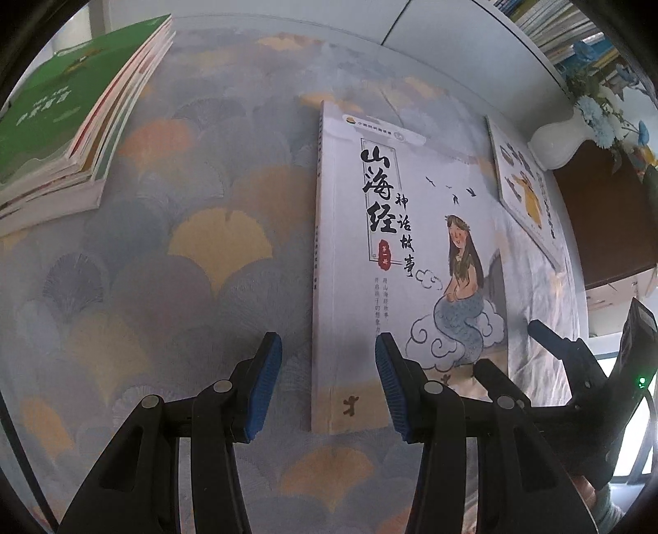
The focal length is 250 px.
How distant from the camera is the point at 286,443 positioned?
10.7 centimetres

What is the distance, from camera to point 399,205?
0.164 m

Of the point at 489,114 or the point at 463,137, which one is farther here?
the point at 489,114

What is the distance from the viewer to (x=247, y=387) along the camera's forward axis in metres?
0.075

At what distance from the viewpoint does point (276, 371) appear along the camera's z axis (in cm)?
10.4

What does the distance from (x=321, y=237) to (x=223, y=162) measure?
2.98 inches

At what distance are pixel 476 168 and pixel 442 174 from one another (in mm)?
69

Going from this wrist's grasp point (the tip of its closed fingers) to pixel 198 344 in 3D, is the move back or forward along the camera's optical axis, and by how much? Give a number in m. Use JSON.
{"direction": "back", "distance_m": 0.024}

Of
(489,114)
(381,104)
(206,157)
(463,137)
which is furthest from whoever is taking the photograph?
(489,114)

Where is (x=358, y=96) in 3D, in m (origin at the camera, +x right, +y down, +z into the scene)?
(0.030, -0.164, 0.190)

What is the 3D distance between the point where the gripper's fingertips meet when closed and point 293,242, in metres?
0.054

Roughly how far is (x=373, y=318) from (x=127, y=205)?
15.7 cm

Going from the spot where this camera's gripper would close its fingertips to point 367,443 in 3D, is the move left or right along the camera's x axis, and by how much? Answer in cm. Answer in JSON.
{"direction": "right", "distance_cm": 2.3}

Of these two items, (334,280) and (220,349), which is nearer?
(220,349)

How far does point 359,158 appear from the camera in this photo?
164 mm

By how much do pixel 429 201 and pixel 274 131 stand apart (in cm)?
12.4

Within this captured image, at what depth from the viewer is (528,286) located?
0.648ft

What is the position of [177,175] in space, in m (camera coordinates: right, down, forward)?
(-0.087, -0.058, 0.121)

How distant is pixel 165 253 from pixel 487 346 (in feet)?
0.730

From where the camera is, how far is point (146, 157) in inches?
4.59

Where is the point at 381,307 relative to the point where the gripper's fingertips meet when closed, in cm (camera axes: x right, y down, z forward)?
(3.1, -1.6, 1.0)

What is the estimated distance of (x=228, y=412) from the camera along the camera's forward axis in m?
0.066

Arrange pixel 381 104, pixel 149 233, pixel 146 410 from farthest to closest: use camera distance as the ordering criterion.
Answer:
pixel 381 104 → pixel 149 233 → pixel 146 410

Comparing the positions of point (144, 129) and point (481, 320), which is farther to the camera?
point (481, 320)

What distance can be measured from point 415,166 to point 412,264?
0.086 meters

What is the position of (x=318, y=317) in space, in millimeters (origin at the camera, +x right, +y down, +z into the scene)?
(-4, 23, 129)

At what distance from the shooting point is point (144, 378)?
93mm
